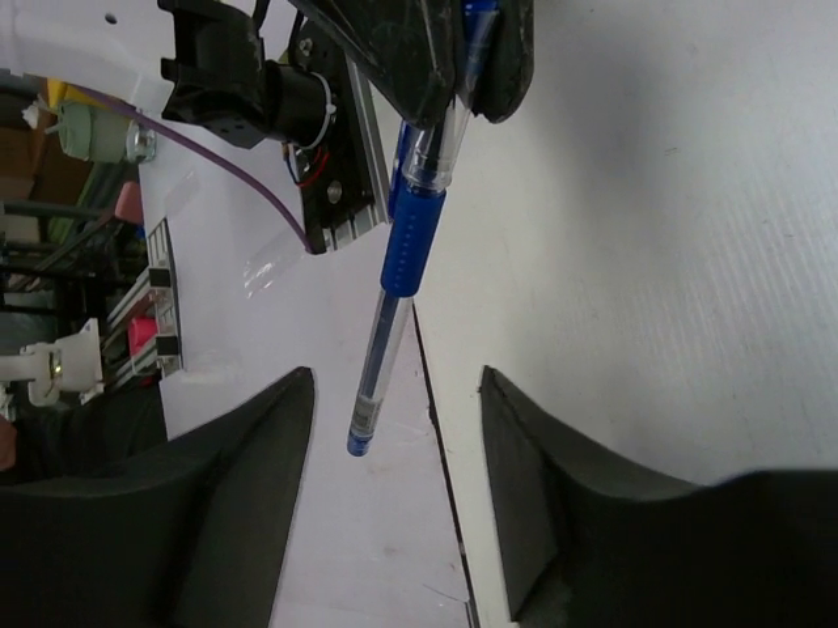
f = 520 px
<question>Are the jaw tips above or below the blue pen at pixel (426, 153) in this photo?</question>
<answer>Below</answer>
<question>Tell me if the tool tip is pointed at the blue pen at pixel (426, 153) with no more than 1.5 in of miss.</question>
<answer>Nope</answer>
